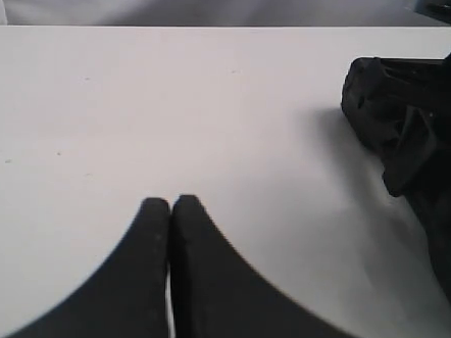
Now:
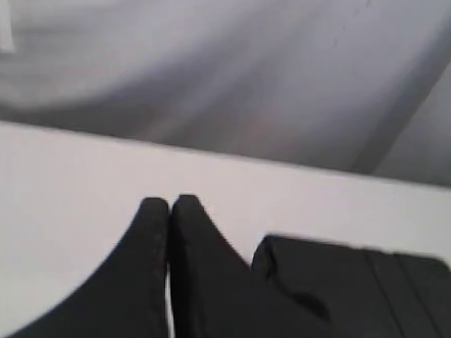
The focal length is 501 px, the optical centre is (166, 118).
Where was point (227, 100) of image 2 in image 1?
out of view
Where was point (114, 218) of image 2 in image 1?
[178, 79]
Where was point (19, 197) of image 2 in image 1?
[74, 72]
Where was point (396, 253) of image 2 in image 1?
out of view
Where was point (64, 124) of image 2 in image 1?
hidden
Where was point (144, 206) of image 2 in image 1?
on the gripper
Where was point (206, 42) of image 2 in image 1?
out of view
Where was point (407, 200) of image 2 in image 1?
out of view
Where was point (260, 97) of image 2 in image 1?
out of view
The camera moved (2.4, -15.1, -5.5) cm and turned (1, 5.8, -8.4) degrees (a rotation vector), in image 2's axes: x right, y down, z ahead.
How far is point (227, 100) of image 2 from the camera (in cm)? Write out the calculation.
Match in image 1: out of view, so can't triangulate
Depth ≈ 93.5 cm
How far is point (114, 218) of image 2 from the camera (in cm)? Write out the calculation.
Match in image 1: (178, 79)
Lens distortion: small
With the camera's turn undone = (178, 79) rotated by (-1, -5.8, 8.4) degrees = (132, 86)
Parallax in y = 86 - 218 = -132 px
Pixels from centre = 86 - 118 = -32 px
Depth = (focal length × move down - pixels from centre × move ahead) / parallax = (501 × (-15.1) - (-32) × (-5.5)) / (-132) = (-7565.1 - 176) / (-132) = -7741.1 / (-132) = 58.6 cm
